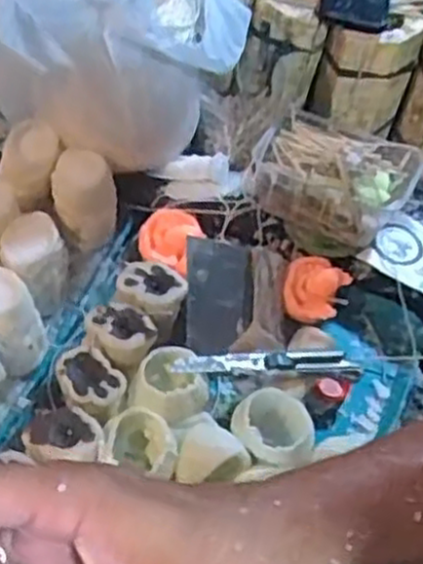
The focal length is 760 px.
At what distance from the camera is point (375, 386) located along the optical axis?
0.821 meters

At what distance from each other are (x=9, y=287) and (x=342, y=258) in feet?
1.181

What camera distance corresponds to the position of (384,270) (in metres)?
0.856

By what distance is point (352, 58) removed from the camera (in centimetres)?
88.2

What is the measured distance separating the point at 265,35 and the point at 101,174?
9.49 inches

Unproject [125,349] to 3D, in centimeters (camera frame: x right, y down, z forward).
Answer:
(-8.4, 6.5, 72.5)

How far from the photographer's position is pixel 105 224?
84.4cm

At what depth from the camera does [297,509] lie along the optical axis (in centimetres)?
31.0

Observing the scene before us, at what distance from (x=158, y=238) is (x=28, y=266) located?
0.156m

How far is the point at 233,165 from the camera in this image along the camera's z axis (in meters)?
0.895

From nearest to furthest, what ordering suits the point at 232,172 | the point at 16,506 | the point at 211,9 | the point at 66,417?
the point at 16,506, the point at 66,417, the point at 211,9, the point at 232,172

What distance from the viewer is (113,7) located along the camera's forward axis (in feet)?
2.338

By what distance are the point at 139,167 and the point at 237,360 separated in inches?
10.31

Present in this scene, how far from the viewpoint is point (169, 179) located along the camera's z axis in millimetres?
874

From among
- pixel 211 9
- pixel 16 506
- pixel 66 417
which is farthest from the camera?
pixel 211 9

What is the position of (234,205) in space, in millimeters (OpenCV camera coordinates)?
(23, -84, 881)

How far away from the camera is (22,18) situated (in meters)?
0.731

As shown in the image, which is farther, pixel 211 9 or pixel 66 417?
pixel 211 9

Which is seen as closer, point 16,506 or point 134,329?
point 16,506

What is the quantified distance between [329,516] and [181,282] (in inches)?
19.45

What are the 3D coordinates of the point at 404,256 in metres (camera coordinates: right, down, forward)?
(0.209, -0.024, 0.869)

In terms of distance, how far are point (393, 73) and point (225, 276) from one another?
0.304 meters
